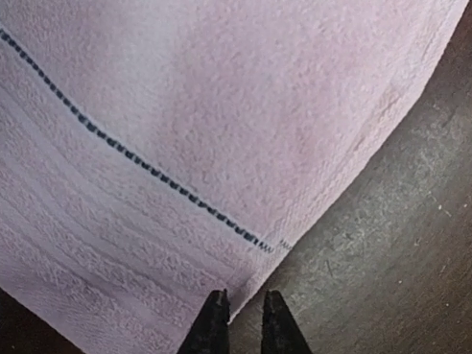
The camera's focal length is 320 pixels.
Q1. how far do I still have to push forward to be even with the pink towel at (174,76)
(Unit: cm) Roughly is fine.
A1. Approx. 4 cm

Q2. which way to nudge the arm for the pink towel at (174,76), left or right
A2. Left

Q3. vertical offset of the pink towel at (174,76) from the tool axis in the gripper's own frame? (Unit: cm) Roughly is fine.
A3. Up by 6 cm

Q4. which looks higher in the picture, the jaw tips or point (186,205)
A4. Point (186,205)

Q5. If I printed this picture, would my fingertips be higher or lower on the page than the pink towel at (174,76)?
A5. Lower

